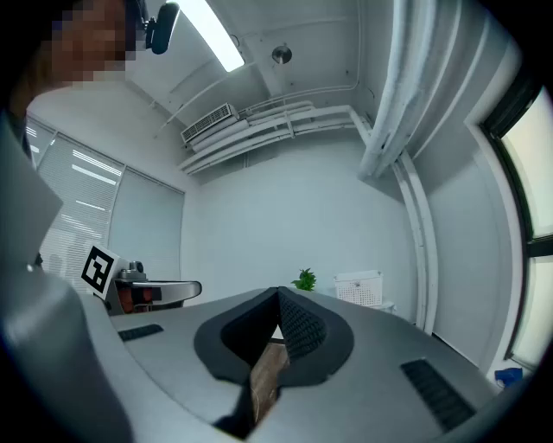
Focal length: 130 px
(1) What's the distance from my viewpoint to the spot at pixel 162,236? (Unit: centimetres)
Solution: Close to 152 centimetres.
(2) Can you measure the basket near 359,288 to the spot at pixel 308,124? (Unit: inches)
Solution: Roughly 73 inches in a straight line.
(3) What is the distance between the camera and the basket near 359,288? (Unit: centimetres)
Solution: Somewhere near 76 centimetres.
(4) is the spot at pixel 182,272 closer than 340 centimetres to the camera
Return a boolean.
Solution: true
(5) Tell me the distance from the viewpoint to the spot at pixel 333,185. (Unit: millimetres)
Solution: Approximately 1549 millimetres.
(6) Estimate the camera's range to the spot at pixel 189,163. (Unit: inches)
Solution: About 72 inches.
